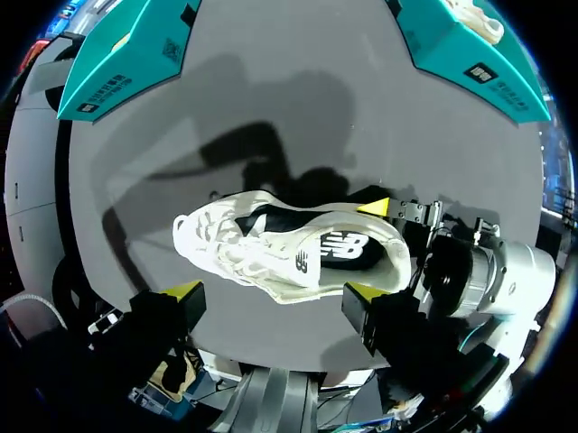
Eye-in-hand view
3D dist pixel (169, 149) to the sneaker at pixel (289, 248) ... 263 mm
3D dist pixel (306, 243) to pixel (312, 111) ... 177 mm
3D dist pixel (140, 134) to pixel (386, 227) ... 420 mm
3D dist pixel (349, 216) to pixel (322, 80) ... 193 mm
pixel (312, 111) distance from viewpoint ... 225 mm
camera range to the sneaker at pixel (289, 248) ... 157 mm
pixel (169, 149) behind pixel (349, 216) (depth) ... 97 mm
